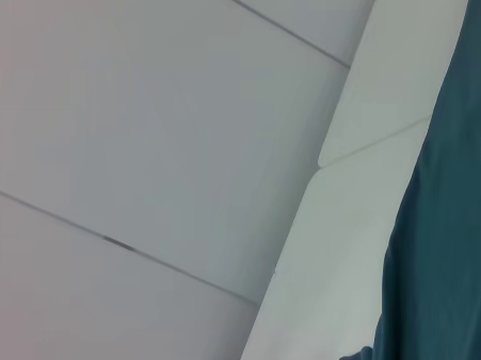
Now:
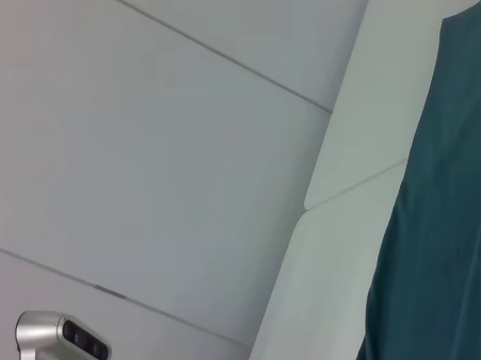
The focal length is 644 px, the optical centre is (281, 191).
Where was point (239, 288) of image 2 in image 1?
[249, 244]
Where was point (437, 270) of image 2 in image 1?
[459, 232]
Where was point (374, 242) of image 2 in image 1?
[392, 202]
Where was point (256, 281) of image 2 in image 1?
[266, 238]
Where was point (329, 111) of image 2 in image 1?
[347, 66]
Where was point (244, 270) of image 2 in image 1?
[255, 226]
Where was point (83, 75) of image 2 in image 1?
[95, 19]
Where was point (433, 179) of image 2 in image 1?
[458, 138]
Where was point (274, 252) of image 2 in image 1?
[285, 210]
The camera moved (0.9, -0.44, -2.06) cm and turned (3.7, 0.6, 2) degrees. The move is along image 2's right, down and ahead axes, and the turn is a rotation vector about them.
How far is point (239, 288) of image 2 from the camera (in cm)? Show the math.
Same point in image 1: (249, 244)
Lens distortion: small
With the camera's turn undone = (249, 244) rotated by (-3.7, -0.6, -2) degrees = (245, 287)
Parallax in x = 245 - 239 = 6 px, too small to triangulate
Estimated depth ~ 96.3 cm
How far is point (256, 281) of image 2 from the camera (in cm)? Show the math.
Same point in image 1: (266, 238)
Lens distortion: small
With the camera's turn undone = (266, 238) rotated by (-3.7, -0.6, -2) degrees = (262, 281)
Parallax in x = 262 - 256 = 6 px, too small to triangulate
Estimated depth ~ 97.3 cm
